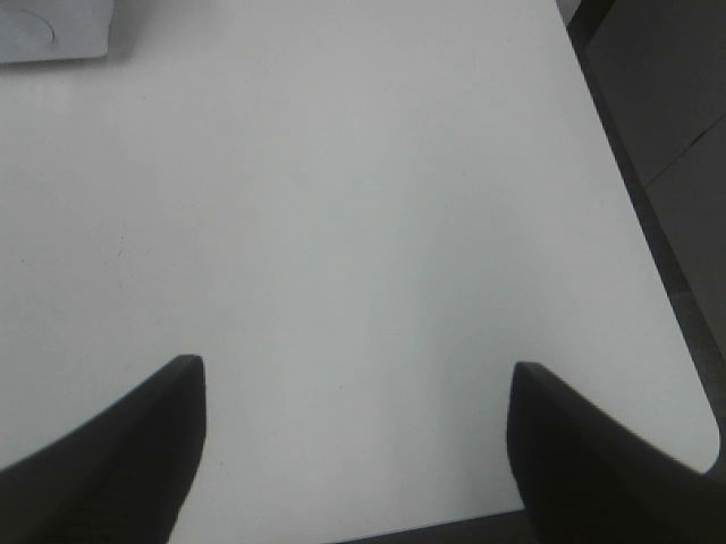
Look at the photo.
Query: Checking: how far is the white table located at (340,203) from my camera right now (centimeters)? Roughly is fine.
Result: Around 39 cm
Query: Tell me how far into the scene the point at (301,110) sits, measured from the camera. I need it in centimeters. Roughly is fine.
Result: Around 41 cm
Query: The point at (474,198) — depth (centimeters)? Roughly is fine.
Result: Around 40 cm
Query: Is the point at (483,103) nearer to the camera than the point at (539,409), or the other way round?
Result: The point at (539,409)
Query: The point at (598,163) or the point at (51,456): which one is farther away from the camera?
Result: The point at (598,163)
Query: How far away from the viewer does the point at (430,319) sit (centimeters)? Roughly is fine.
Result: Around 36 cm
